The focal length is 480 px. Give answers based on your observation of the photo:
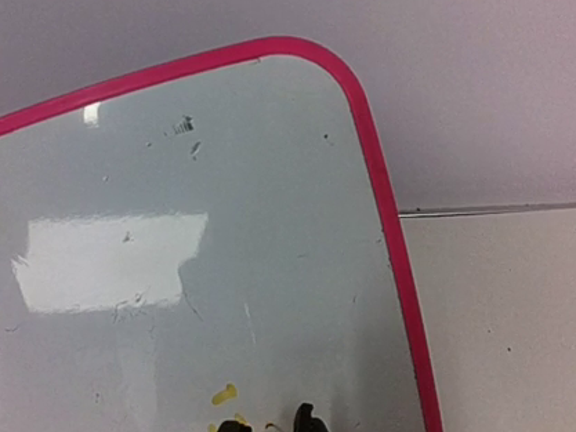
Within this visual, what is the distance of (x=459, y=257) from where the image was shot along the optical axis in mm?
440

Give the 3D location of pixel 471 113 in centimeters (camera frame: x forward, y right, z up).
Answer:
(46.2, 19.1, 10.5)

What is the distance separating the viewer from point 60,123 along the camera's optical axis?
129 millimetres

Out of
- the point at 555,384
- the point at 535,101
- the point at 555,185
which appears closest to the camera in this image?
the point at 555,384

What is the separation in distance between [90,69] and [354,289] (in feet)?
1.649

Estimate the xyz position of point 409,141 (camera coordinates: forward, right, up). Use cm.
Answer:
(49.7, 13.1, 7.9)

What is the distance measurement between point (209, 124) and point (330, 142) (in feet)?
0.115

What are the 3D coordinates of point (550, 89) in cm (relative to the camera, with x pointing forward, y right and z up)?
(42.5, 26.9, 12.7)

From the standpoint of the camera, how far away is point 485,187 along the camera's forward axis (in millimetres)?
509

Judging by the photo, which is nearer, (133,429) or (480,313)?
(133,429)

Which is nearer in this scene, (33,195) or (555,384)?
(33,195)

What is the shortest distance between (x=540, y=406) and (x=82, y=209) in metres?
0.325

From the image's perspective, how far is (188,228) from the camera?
0.133 meters

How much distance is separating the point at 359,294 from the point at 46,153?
0.335 ft

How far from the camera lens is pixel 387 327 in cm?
13.6

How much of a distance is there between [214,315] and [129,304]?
0.025 m

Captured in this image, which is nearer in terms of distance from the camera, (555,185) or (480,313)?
(480,313)

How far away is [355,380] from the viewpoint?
0.136 m

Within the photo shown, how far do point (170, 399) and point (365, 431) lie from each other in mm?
60

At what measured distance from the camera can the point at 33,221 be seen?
13.0 centimetres

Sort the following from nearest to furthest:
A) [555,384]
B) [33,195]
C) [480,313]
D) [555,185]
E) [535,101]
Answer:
[33,195] → [555,384] → [480,313] → [535,101] → [555,185]

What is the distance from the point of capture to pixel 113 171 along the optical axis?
131mm

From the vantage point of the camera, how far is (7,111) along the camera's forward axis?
1.925 feet
